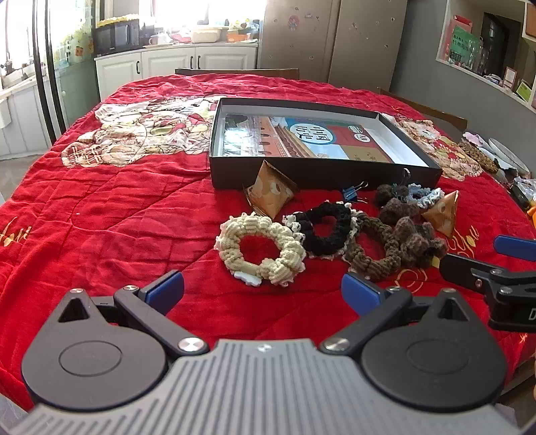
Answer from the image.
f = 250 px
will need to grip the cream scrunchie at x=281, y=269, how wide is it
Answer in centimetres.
7.1 cm
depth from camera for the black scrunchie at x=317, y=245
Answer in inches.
8.0 in
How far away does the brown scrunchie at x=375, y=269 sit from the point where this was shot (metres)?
0.188 m
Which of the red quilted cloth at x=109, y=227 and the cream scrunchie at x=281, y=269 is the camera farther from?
The red quilted cloth
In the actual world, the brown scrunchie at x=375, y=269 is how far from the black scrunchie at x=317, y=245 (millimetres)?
53 mm
